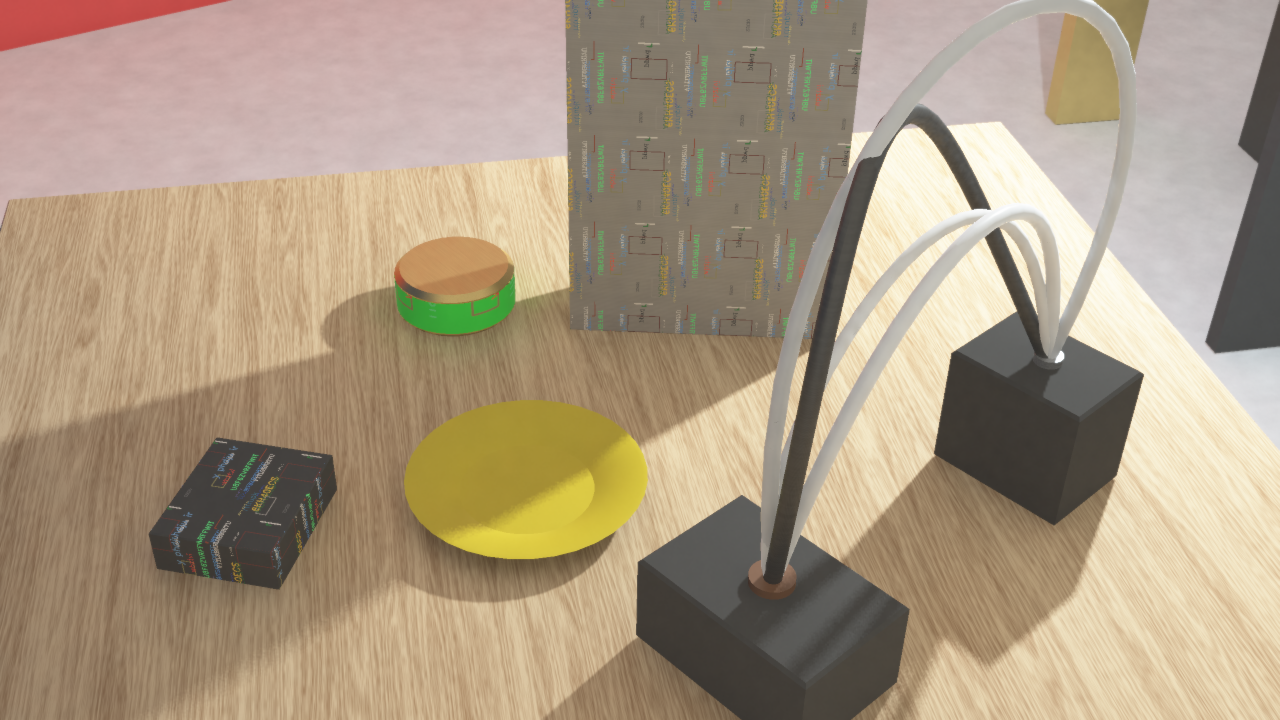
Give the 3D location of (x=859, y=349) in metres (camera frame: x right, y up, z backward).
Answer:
(0.153, 0.007, -1.026)

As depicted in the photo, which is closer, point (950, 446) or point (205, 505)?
point (205, 505)

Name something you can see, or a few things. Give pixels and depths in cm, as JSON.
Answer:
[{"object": "plate", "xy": [525, 479], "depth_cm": 90.3}, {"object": "box", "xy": [244, 513], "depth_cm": 83.7}]

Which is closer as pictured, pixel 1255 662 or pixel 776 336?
pixel 1255 662

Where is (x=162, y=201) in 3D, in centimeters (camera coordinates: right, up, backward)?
(-38.2, 12.7, -117.5)

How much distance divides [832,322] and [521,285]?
0.487 metres

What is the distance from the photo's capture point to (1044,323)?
85.2 centimetres

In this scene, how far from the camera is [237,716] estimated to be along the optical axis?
75.5 cm

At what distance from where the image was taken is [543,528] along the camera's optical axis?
0.867 metres

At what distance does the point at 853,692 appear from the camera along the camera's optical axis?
744mm

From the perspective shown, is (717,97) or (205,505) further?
(717,97)

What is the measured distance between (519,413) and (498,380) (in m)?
0.056

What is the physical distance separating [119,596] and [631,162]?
0.411 m

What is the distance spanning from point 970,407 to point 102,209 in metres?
0.699

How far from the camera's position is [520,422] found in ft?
3.072

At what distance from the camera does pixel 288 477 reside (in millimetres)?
863

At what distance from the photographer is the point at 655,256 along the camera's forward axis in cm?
100.0

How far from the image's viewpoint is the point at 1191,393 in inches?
39.01
